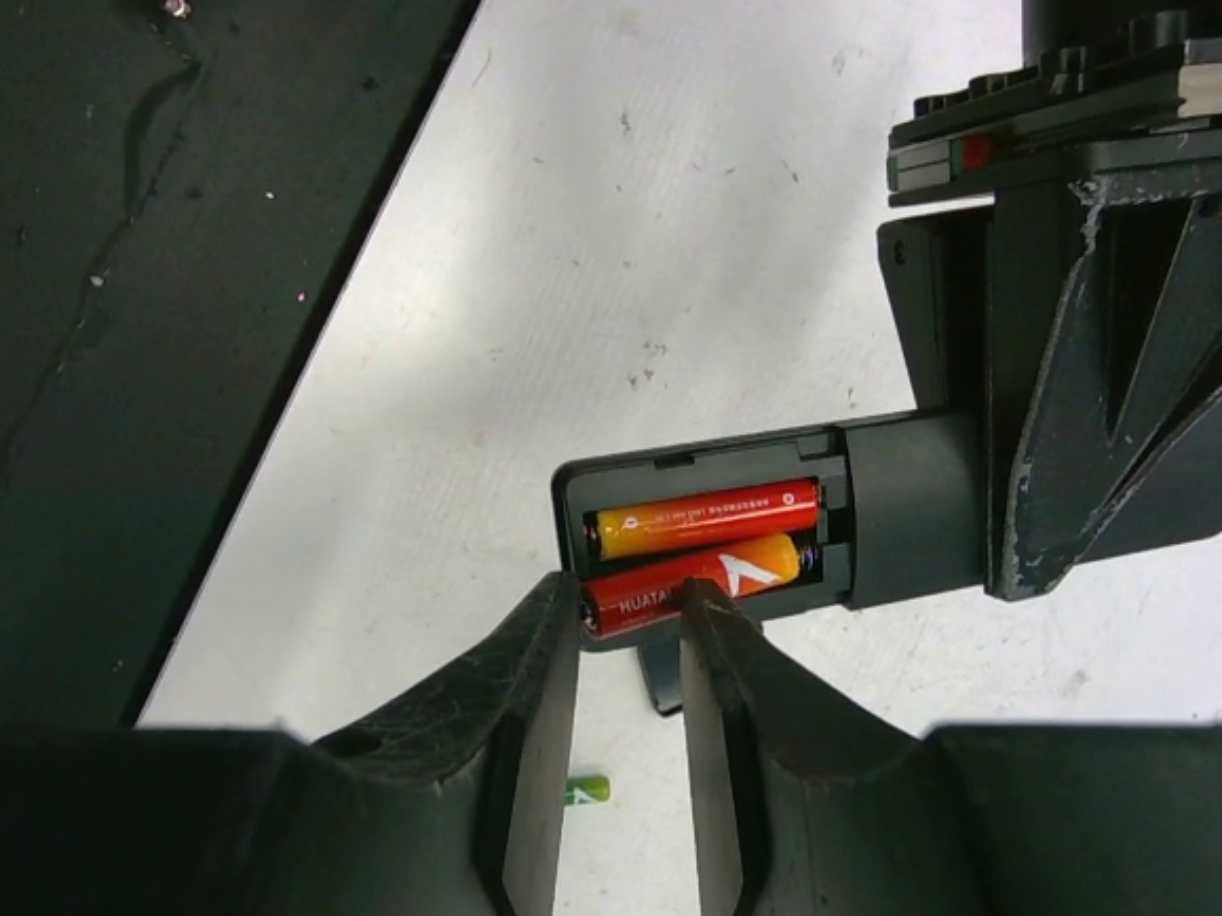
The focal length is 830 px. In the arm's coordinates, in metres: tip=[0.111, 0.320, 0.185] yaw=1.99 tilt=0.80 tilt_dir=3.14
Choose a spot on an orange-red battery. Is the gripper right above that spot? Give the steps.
Orange-red battery: pixel (720, 516)
Where the gripper would land: (627, 595)
Gap right in the picture ≈ 0.018 m
Gap up in the picture ≈ 0.013 m
Picture right, in the arm's axes = (cos(yaw), sin(yaw)) = (cos(1.99), sin(1.99)) = (-0.407, 0.913)
Picture up, in the arm's axes = (-sin(yaw), cos(yaw)) = (-0.913, -0.407)
Move = gap right × picture right + gap up × picture up = 0.018 × (-0.407, 0.913) + 0.013 × (-0.913, -0.407) = (-0.019, 0.011) m
Goal = tip + move = (0.111, 0.320) + (-0.019, 0.011) = (0.092, 0.331) m
Distance to move = √((-0.019)² + 0.011²) = 0.022 m
Lined up (within 0.02 m)? 0.022 ≥ 0.02, so no
